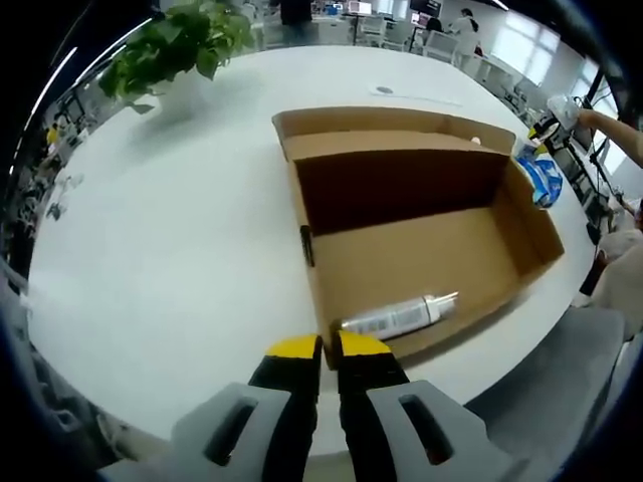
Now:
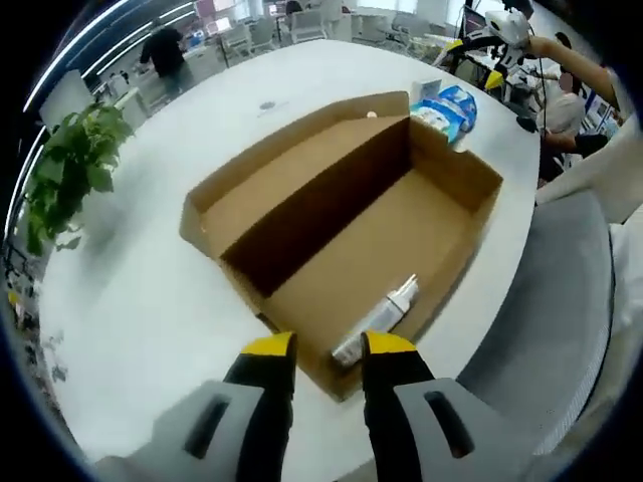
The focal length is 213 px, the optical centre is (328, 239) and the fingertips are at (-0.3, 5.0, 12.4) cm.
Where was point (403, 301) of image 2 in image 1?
[435, 311]
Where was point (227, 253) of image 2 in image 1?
[302, 163]
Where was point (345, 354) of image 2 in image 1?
[354, 330]
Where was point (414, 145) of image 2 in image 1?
[502, 184]
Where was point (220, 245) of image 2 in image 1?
[297, 154]
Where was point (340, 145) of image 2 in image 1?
[443, 143]
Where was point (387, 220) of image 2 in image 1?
[446, 235]
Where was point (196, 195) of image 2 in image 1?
[288, 115]
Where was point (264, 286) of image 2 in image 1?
[317, 224]
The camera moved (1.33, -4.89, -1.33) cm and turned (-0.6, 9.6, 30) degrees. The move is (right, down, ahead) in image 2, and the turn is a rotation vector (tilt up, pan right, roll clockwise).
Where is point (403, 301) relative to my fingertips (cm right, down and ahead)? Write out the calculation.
Match in image 1: (435, 311)
Lens distortion: too large to triangulate
Depth ~ 19.9 cm
Right of the camera ~ 7.5 cm
Down from the camera ~ 6.3 cm
From the fingertips = (right, down, depth) - fingertips = (7.5, 6.3, 19.9) - (-0.3, 5.0, 12.4) = (7.8, 1.3, 7.5) cm
Between the fingers? no
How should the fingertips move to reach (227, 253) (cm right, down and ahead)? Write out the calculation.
Match in image 1: (302, 163)
Lens distortion: small
With the camera's turn undone = (302, 163) rotated by (0.6, -9.6, -30) degrees = (228, 191)
Parallax in y = 191 - 253 = -62 px
Pixels from centre = 191 - 239 = -48 px
Depth = (focal length * move down - pixels from centre * move ahead) / parallax = (213 * (-4.89) - (-48) * (-1.33)) / (-62) = (-1041.57 - 63.84) / (-62) = -1105.41 / (-62) = 17.8 cm
Right of the camera ~ -9.3 cm
Down from the camera ~ 1.3 cm
From the fingertips = (right, down, depth) - fingertips = (-9.3, 1.3, 17.8) - (-0.3, 5.0, 12.4) = (-9.0, -3.7, 5.4) cm
Between the fingers? no
